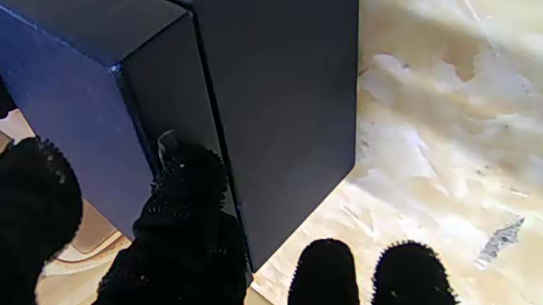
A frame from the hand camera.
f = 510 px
Is it the case that point (218, 28) lies farther from the camera than point (495, 46)? Yes or no?
Answer: No
Say the depth of point (355, 16). Spell it out.
Answer: Twenty centimetres
Point (238, 150): more than 7 centimetres from the lens or not? Yes or no?
Answer: Yes
Please tell me the depth of point (486, 262) as seen from the camera. Spell it out.
Answer: Twenty-four centimetres
Looking at this photo, what's the depth of point (346, 34)? Spell it out.
Answer: Twenty centimetres
How far back from the lens is point (461, 107)? Spell it out.
Answer: Twenty centimetres
Please compute the straight-line distance between point (486, 262) and point (355, 16). Spell it out.
Answer: Twelve centimetres
Q: distance between point (238, 150) and point (346, 34)? Spell it out.
Answer: Six centimetres
